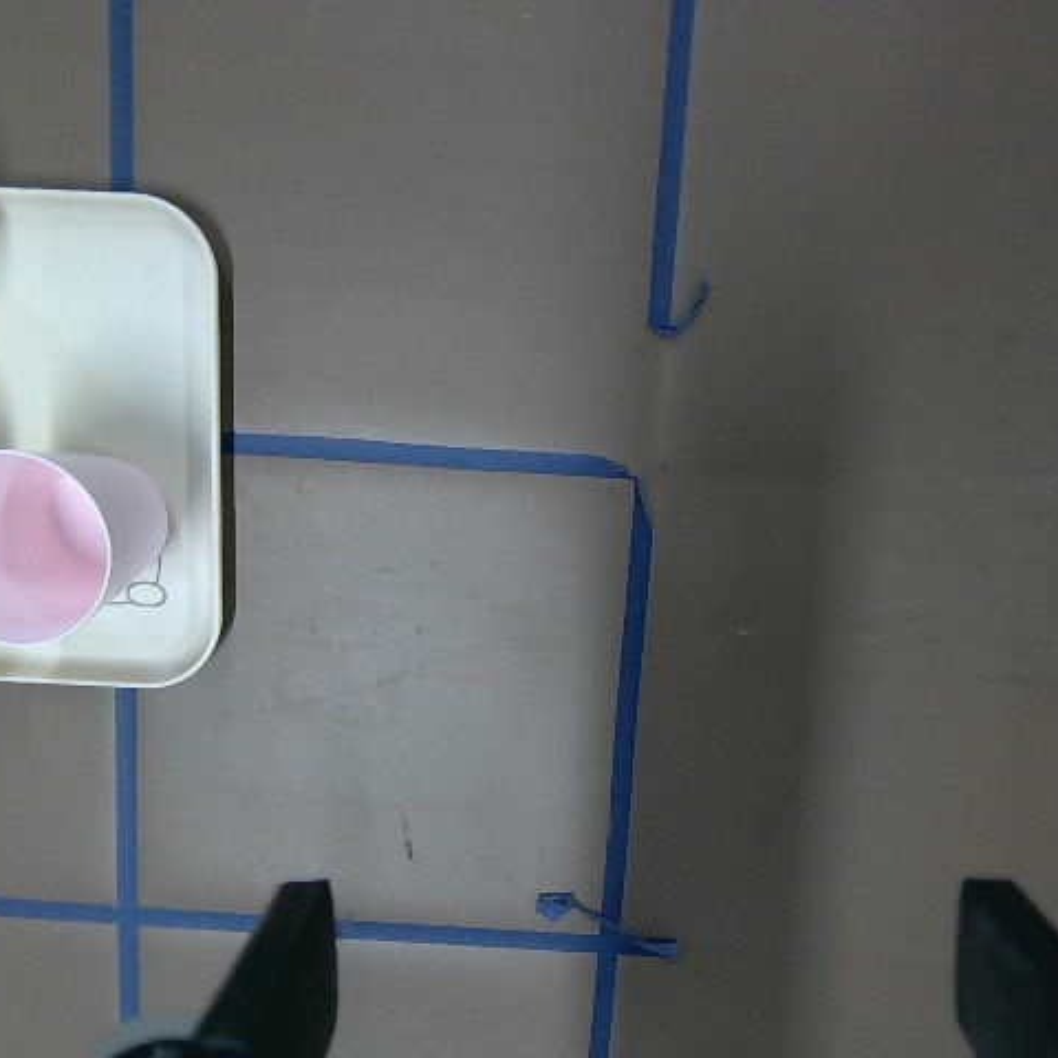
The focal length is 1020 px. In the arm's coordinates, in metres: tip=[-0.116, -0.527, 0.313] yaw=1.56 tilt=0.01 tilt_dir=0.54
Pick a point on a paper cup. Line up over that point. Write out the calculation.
Paper cup: at (29, 538)
Going straight down, the gripper lands at: (603, 571)
Offset right in the image ≈ -0.255 m
Offset up in the image ≈ 0.024 m
Image right, in the arm's axes = (cos(yaw), sin(yaw)) = (cos(1.56), sin(1.56)) = (0.011, 1.000)
Image up, in the arm's axes = (-sin(yaw), cos(yaw)) = (-1.000, 0.011)
Move = offset right × image right + offset up × image up = -0.255 × (0.011, 1.000) + 0.024 × (-1.000, 0.011) = (-0.027, -0.255) m
Target = tip + move = (-0.116, -0.527) + (-0.027, -0.255) = (-0.143, -0.782) m
Distance to move = √((-0.027)² + (-0.255)²) = 0.256 m
Already lined up (within 0.02 m)? 0.256 ≥ 0.02, so no
